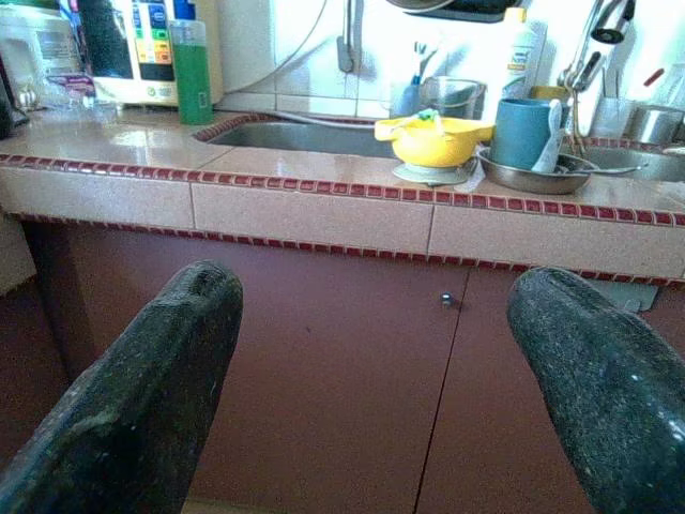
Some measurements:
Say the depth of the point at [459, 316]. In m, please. The camera sees the point at [459, 316] at a depth of 0.602 m.
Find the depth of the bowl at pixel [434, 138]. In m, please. From where the picture was taken, the bowl at pixel [434, 138] is about 0.488 m away.
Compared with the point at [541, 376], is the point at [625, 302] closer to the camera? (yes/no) No.
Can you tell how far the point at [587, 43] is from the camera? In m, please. The point at [587, 43] appears at a camera distance of 0.856 m.
